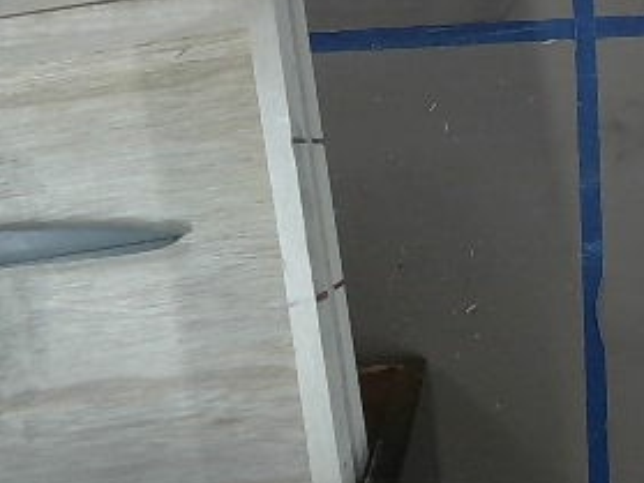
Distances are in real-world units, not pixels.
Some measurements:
Pixel [502, 144] and pixel [543, 209]: distance?
0.036 m.
Pixel [93, 350] and pixel [520, 308]: distance?
0.202 m.
Pixel [21, 227] and pixel [123, 125]: distance?
0.052 m.
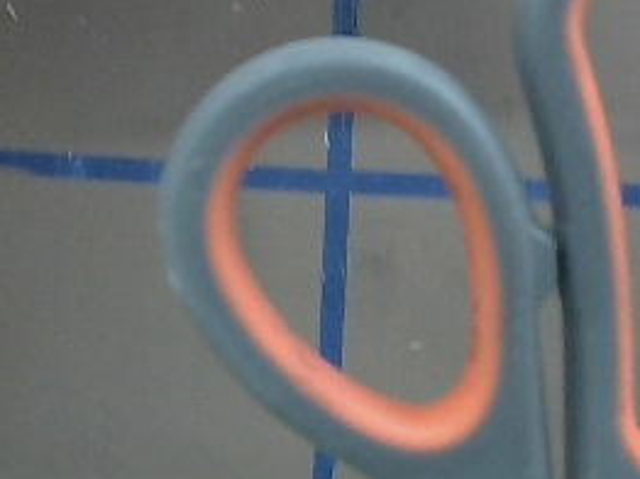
Pixel [6, 465] and pixel [631, 145]: distance?
0.288 m.
Pixel [575, 8] and pixel [352, 106]: distance?
0.029 m.
Pixel [421, 380] and pixel [142, 199]: distance?
0.136 m.
